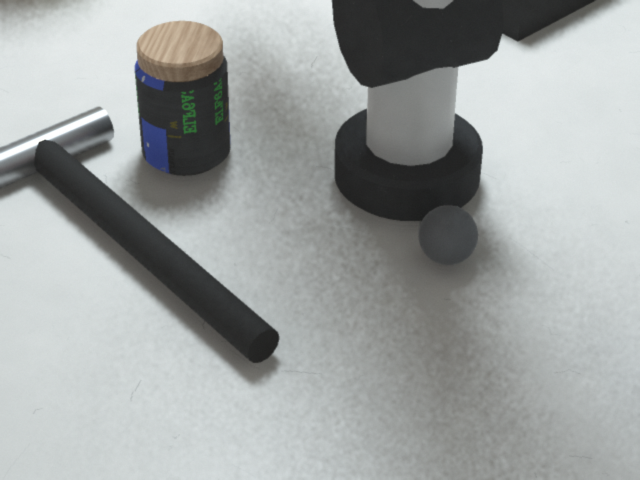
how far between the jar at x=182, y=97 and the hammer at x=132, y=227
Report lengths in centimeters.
10.1
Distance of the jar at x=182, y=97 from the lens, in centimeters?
99.9
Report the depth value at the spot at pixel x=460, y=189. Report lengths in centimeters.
100.4
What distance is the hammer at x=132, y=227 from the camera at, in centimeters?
96.5
